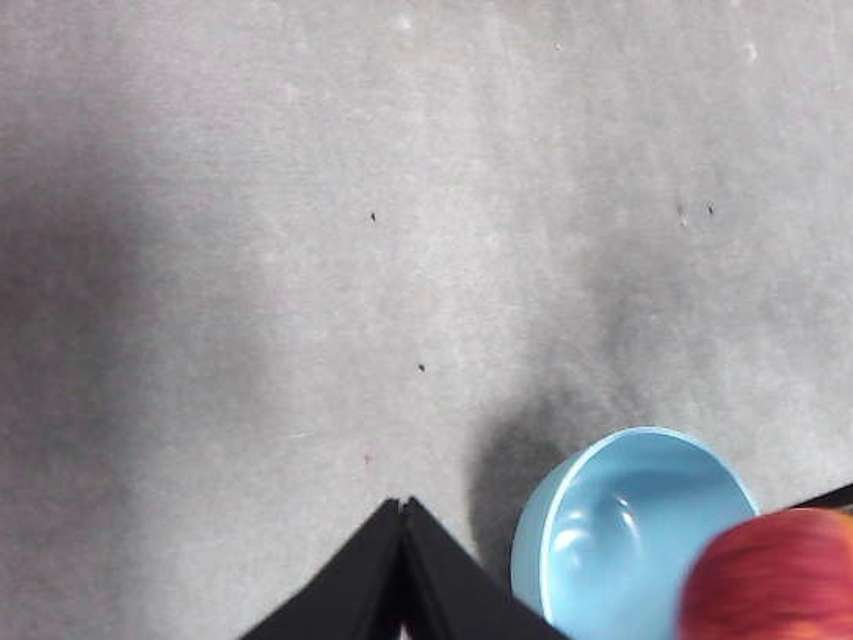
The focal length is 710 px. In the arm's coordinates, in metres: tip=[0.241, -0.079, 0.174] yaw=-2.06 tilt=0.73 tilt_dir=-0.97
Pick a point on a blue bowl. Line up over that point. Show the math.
Blue bowl: at (620, 518)
Where the gripper would land: (235, 565)
Offset right in the picture ≈ 0.183 m
Offset up in the picture ≈ 0.023 m
Picture right, in the arm's axes = (cos(yaw), sin(yaw)) = (cos(-2.06), sin(-2.06)) = (-0.470, -0.883)
Picture up, in the arm's axes = (-sin(yaw), cos(yaw)) = (0.883, -0.470)
Move = offset right · picture right + offset up · picture up = 0.183 · (-0.470, -0.883) + 0.023 · (0.883, -0.470) = (-0.066, -0.172) m
Goal = tip + move = (0.241, -0.079) + (-0.066, -0.172) = (0.175, -0.251) m
Distance to move = √((-0.066)² + (-0.172)²) = 0.184 m
Already lined up (within 0.02 m)? 0.184 ≥ 0.02, so no
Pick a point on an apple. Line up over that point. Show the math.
Apple: at (791, 587)
Where the gripper would land: (235, 565)
Offset right in the picture ≈ 0.118 m
Offset up in the picture ≈ -0.007 m
Picture right, in the arm's axes = (cos(yaw), sin(yaw)) = (cos(-2.06), sin(-2.06)) = (-0.470, -0.883)
Picture up, in the arm's axes = (-sin(yaw), cos(yaw)) = (0.883, -0.470)
Move = offset right · picture right + offset up · picture up = 0.118 · (-0.470, -0.883) + (-0.007) · (0.883, -0.470) = (-0.062, -0.101) m
Goal = tip + move = (0.241, -0.079) + (-0.062, -0.101) = (0.179, -0.180) m
Distance to move = √((-0.062)² + (-0.101)²) = 0.119 m
Already lined up (within 0.02 m)? 0.119 ≥ 0.02, so no
